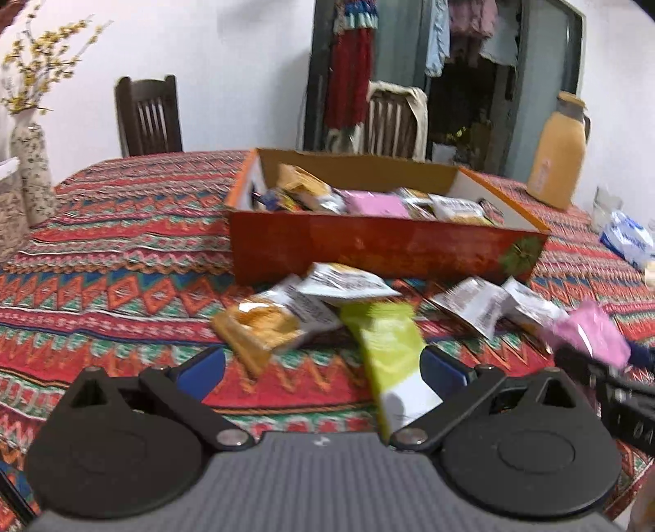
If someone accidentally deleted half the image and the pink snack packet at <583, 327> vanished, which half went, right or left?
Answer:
right
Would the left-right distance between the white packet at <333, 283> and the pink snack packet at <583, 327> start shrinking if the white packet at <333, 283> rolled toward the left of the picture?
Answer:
no
